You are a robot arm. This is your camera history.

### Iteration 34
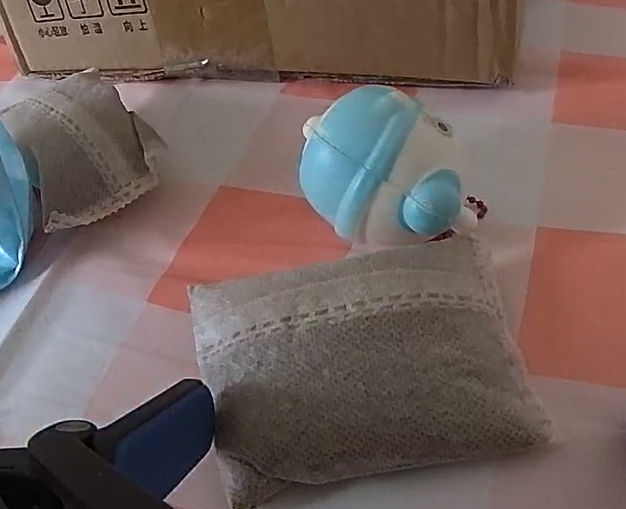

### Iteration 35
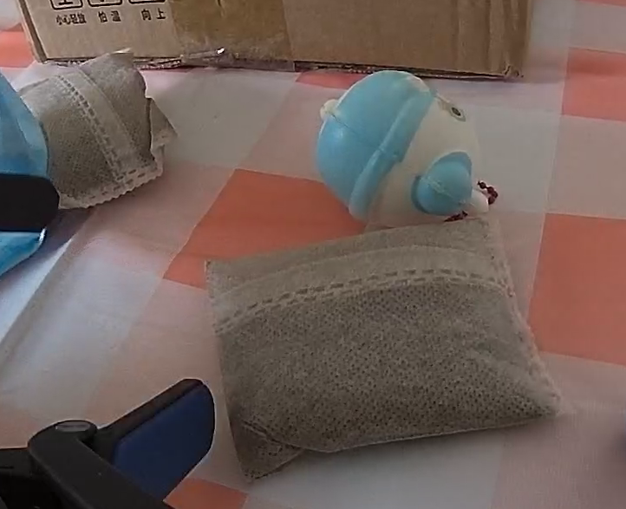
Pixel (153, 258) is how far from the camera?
Looking through the camera, pixel (153, 258) is about 20.9 centimetres away.
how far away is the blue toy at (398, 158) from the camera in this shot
The camera sees the blue toy at (398, 158) at a depth of 17.4 centimetres.
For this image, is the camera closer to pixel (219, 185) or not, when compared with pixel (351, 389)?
No.
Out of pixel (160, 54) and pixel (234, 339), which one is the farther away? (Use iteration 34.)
Of pixel (160, 54) and pixel (234, 339), the more distant from the viewpoint is pixel (160, 54).
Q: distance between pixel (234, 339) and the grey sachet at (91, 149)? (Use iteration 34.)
The distance from pixel (234, 339) to the grey sachet at (91, 149) is 9.8 centimetres.
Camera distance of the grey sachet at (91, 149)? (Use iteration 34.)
The distance between the camera and the grey sachet at (91, 149) comes out to 21.8 centimetres.
